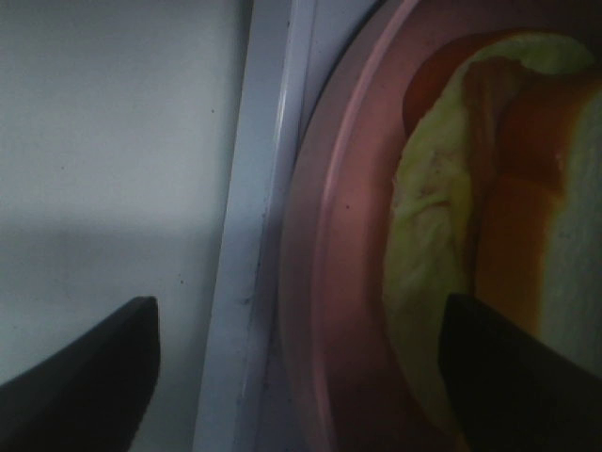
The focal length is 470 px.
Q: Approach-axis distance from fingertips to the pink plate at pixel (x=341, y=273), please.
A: The forward offset of the pink plate from the gripper's fingertips along the gripper's axis is 2.4 centimeters.
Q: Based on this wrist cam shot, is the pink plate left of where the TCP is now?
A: No
